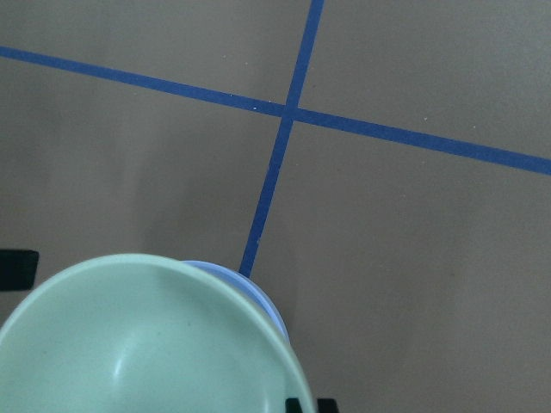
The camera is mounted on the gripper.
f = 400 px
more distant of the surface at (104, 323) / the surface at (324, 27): The surface at (324, 27)
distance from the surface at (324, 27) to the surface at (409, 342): 24.1 cm
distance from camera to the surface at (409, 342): 27.9 cm
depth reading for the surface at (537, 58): 26.6 cm
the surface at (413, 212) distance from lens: 28.2 cm
